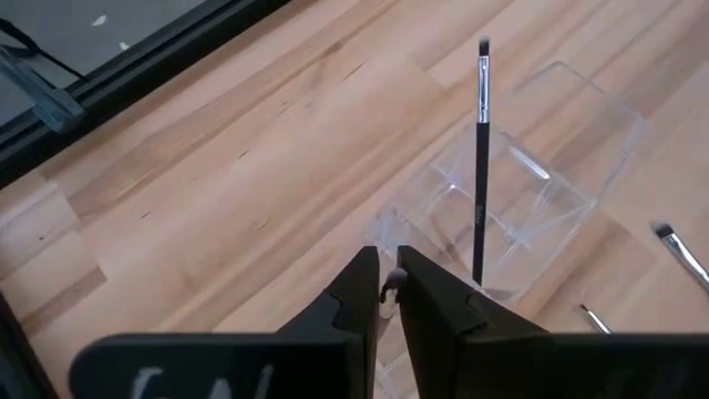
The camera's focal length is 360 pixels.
<question>Determine how far the end effector tips are from the silver ferrule @ (672, 243).</question>
<answer>approximately 238mm</answer>
